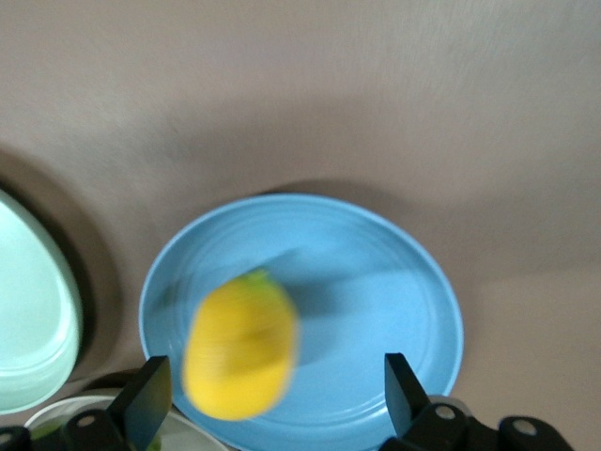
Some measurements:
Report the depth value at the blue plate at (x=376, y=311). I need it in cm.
Approximately 22.3 cm
